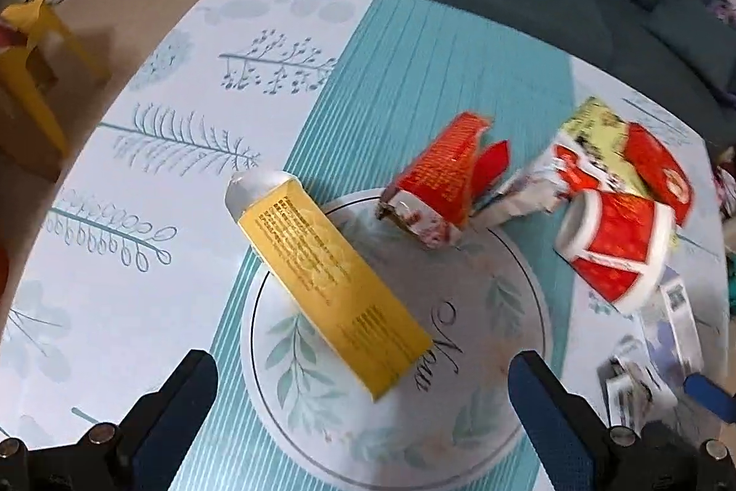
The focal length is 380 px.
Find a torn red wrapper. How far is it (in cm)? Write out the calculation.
Location: (439, 185)
Edges: (418, 156), (476, 197)
Size in pixels = sqrt((476 - 418)**2 + (197 - 156)**2) = 71 px
Real size ~ 4.2 cm
Distance = focal length * real size / size in pixels = 380 * 4.2 / 71 = 22.5 cm
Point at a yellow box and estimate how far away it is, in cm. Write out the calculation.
Location: (329, 283)
Edges: (292, 298), (353, 248)
Size in pixels = sqrt((353 - 292)**2 + (298 - 248)**2) = 79 px
Real size ~ 3.8 cm
Distance = focal length * real size / size in pixels = 380 * 3.8 / 79 = 18.3 cm
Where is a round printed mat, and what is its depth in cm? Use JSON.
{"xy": [476, 426], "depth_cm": 21.1}
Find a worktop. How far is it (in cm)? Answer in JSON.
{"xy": [162, 178], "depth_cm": 24.8}
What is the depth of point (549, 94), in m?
0.314
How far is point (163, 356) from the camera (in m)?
0.208
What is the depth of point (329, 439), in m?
0.202
